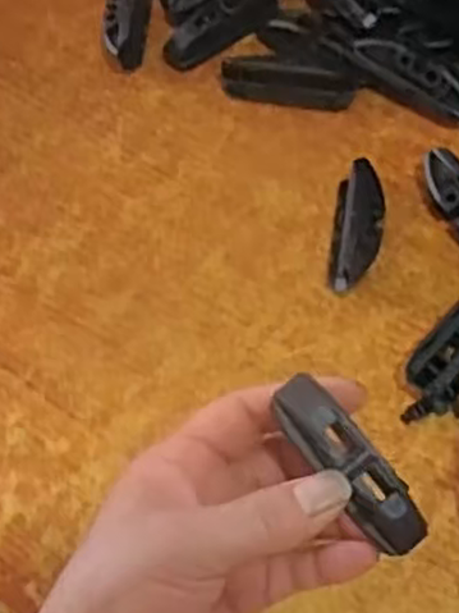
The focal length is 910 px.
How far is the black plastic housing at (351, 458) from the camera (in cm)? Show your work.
Endpoints: (283, 383), (415, 548)
True span: about 7.5 cm
Span in pixels = sqrt((415 - 283)^2 + (548 - 383)^2) = 211 px
Distance from the camera = focal length * true span / span in pixels = 910 * 7.5 / 211 = 32.3 cm
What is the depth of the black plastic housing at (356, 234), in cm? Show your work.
Endpoints: (364, 157), (346, 292)
True span: about 6.6 cm
Span in pixels = sqrt((364 - 346)^2 + (292 - 157)^2) = 136 px
Distance from the camera = focal length * true span / span in pixels = 910 * 6.6 / 136 = 44.2 cm
